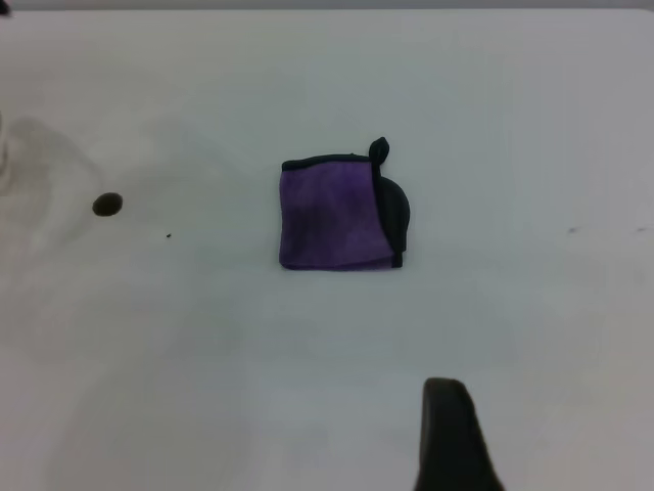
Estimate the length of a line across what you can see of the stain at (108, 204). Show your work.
True span ≈ 2.8 cm
Opposite edges: (93, 204), (122, 204)
Span in pixels = 122 - 93 = 29 px
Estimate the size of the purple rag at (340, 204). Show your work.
True span ≈ 12.0 cm
Opposite edges: (281, 204), (408, 204)
Span in pixels = 408 - 281 = 127 px
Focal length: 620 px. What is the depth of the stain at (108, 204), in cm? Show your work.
Distance from the camera = focal length * true span / span in pixels = 620 * 2.8 / 29 = 59.9 cm
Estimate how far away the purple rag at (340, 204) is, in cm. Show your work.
Distance from the camera = focal length * true span / span in pixels = 620 * 12.0 / 127 = 58.6 cm
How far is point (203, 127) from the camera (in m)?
0.66
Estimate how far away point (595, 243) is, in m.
0.56
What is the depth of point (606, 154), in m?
0.61
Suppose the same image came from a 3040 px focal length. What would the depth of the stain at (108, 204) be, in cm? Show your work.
Distance from the camera = focal length * true span / span in pixels = 3040 * 2.8 / 29 = 293.5 cm
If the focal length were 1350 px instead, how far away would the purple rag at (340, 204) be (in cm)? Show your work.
Distance from the camera = focal length * true span / span in pixels = 1350 * 12.0 / 127 = 127.6 cm
